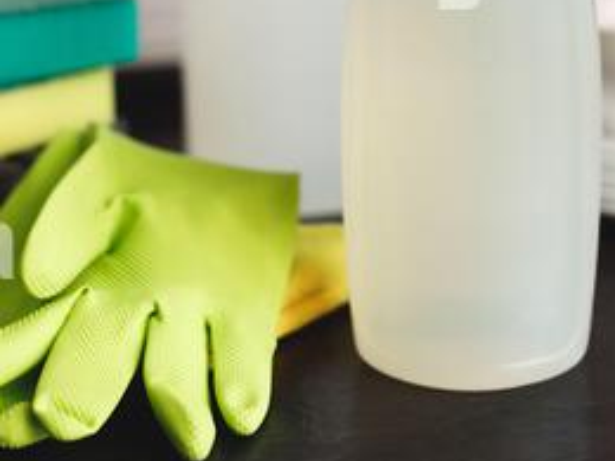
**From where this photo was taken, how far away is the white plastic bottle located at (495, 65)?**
0.756 m.

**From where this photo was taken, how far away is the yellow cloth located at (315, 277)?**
0.838 m.

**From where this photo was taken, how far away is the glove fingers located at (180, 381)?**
0.733 m.

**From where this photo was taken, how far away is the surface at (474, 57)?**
0.754 m.

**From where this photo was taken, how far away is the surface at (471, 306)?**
0.770 m.

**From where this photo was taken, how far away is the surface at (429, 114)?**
0.760 m.

